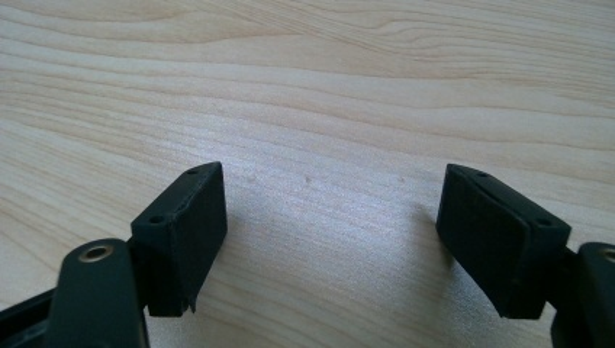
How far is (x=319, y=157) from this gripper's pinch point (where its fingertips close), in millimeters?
14

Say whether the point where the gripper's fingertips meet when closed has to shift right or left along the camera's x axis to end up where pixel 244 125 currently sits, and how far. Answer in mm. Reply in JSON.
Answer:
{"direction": "left", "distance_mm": 33}

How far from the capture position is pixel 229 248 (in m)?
0.100

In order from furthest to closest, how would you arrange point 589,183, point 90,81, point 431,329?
point 90,81 → point 589,183 → point 431,329

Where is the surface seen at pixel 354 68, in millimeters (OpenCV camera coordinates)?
(21, -46, 138)

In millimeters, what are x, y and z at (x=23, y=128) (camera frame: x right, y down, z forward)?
(-110, -18, 122)

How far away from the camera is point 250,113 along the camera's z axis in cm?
12.6

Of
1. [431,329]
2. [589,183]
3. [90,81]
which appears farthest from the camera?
[90,81]

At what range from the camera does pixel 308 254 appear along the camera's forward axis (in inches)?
3.90

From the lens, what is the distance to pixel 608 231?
10.3 centimetres

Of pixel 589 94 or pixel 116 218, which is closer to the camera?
pixel 116 218

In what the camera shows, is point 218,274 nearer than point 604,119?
Yes

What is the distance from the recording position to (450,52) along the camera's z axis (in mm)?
143

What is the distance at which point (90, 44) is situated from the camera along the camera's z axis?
145 mm

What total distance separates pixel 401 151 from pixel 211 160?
7.0 cm

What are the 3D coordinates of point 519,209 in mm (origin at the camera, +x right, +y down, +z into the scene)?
(44, 7, 65)

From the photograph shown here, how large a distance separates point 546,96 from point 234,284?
14.3 centimetres

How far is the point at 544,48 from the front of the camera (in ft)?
0.475

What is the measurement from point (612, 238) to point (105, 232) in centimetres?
16.6

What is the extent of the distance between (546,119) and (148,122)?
0.158 metres

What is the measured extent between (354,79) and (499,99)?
0.199 ft

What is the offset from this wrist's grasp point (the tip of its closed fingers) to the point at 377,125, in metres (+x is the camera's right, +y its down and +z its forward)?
(0.019, -0.025, 0.011)

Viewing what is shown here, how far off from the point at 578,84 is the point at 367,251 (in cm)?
12.1

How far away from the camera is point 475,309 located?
92mm

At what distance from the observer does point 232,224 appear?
10.4 cm

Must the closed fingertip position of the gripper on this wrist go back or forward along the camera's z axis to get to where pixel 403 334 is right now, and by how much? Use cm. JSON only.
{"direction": "back", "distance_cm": 2.4}

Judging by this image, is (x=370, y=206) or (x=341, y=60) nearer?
(x=370, y=206)
